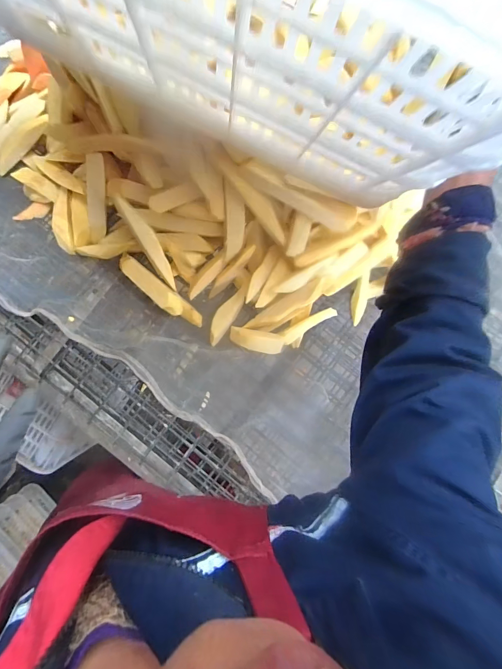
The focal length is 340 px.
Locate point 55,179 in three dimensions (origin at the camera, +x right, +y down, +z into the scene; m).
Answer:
(-0.330, -0.263, 0.531)

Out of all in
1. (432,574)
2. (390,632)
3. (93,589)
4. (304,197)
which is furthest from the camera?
(304,197)

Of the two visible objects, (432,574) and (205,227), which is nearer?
(432,574)

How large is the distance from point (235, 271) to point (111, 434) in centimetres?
34.5

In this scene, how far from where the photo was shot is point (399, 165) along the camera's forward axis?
300 millimetres

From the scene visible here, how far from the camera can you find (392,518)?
233 millimetres

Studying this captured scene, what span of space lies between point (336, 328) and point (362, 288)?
4.08 inches

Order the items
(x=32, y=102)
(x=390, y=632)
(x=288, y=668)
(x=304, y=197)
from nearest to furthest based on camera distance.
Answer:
1. (x=288, y=668)
2. (x=390, y=632)
3. (x=304, y=197)
4. (x=32, y=102)

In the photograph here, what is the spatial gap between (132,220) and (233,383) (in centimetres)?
34.0

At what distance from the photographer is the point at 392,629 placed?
178mm

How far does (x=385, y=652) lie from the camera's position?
6.79 inches

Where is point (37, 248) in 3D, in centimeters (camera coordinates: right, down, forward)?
(-39.0, -15.9, 58.2)

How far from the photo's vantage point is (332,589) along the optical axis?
0.199 metres

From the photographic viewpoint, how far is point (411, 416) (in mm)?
273

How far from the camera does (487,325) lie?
698 mm

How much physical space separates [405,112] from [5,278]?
0.643m

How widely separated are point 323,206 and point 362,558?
0.437 meters

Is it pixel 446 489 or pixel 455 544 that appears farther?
pixel 446 489

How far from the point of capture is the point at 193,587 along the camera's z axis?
0.195m

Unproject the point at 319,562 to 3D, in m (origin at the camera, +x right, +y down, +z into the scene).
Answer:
(0.040, 0.137, 0.220)

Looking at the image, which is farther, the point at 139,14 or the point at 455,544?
the point at 139,14

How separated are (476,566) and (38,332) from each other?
65.0cm

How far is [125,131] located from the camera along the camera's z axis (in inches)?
18.08
